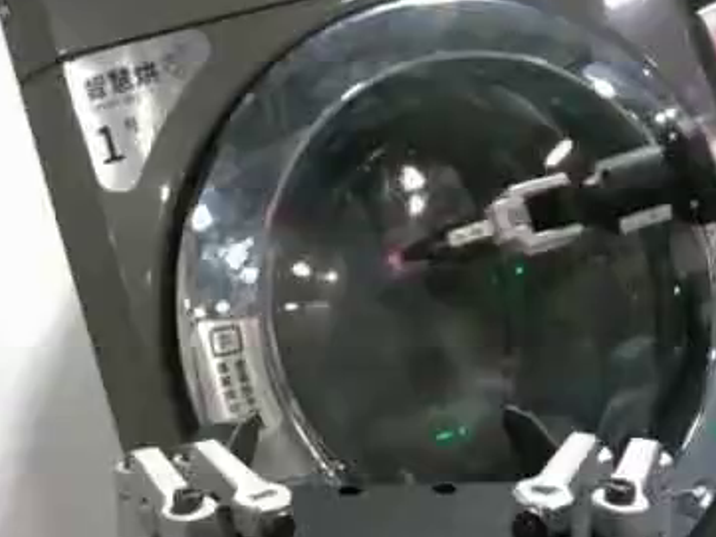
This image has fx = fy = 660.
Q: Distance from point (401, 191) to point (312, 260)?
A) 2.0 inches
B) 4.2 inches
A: B) 4.2 inches
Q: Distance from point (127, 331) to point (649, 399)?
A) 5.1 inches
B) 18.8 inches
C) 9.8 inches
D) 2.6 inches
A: B) 18.8 inches
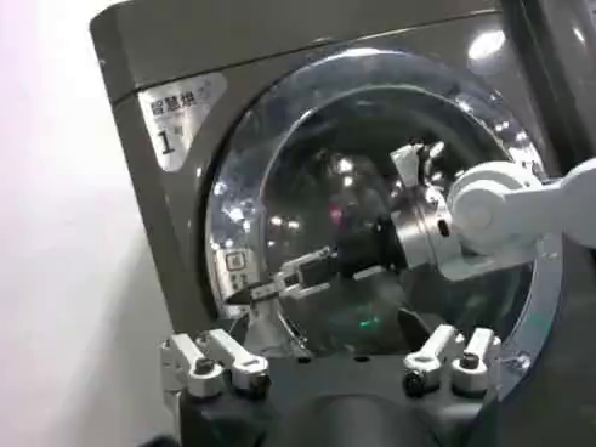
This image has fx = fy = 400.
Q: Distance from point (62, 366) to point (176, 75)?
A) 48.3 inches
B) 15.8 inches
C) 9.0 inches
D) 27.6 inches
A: A) 48.3 inches
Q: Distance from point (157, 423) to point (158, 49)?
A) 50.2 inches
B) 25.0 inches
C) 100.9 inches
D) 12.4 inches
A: A) 50.2 inches
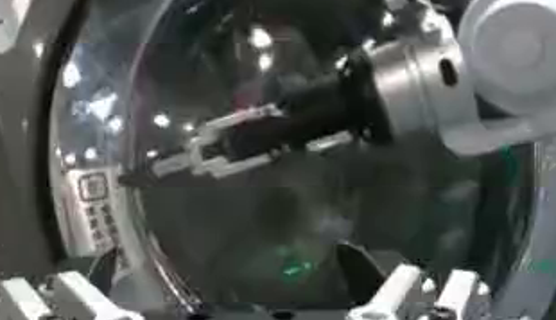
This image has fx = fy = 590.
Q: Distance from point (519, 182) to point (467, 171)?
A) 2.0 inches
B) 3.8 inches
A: A) 2.0 inches
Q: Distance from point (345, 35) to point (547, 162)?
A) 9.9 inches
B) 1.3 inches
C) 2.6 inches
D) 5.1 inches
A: A) 9.9 inches
